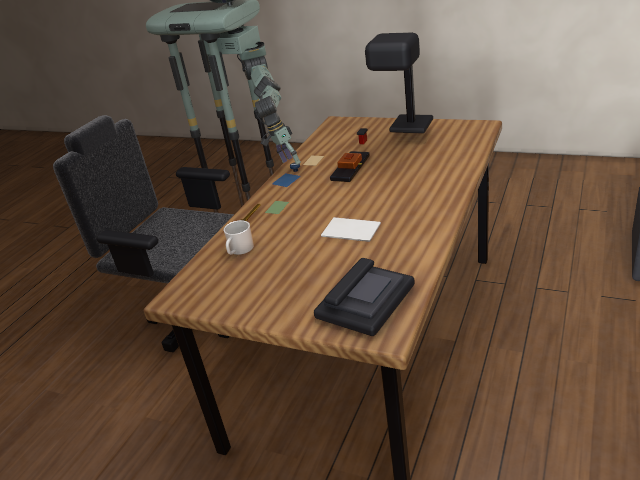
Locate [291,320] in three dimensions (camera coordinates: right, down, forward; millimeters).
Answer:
(-82, 231, 1742)

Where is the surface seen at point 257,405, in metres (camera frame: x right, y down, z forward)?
(-0.255, 0.676, 2.477)

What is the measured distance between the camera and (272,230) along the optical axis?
217.9 centimetres

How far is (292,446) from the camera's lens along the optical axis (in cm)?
228.1

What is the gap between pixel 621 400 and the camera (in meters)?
2.25

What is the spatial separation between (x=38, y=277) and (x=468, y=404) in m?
2.56

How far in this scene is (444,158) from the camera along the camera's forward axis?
8.095 ft

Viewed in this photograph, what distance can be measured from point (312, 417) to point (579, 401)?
1.01 metres

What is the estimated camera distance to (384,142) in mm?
2679

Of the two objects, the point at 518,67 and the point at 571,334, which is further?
the point at 518,67

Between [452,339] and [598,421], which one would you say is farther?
[452,339]

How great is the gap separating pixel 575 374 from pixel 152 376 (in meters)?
1.78

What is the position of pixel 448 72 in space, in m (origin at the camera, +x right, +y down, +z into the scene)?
(0.826, -1.077, 3.899)

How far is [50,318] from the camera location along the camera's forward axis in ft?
10.46

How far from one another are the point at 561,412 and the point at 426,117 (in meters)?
1.32

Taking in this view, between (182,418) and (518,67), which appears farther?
(518,67)

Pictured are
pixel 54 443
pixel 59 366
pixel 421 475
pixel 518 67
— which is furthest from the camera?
pixel 518 67

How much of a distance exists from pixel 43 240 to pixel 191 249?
5.801ft

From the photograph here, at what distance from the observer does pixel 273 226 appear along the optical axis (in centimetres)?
220.1

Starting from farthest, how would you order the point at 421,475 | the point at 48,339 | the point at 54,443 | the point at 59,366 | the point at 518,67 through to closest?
1. the point at 518,67
2. the point at 48,339
3. the point at 59,366
4. the point at 54,443
5. the point at 421,475

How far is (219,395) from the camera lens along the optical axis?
8.379 feet

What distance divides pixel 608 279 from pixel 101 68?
4.16 metres

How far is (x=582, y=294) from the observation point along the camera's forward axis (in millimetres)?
2768
